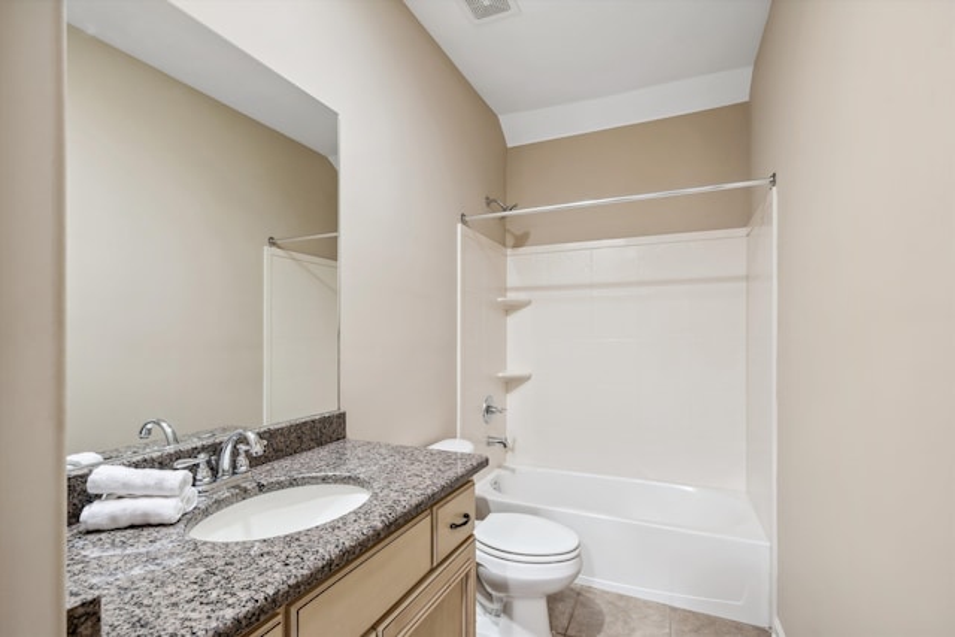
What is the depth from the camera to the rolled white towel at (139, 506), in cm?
84.0
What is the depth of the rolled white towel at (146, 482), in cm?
86.9
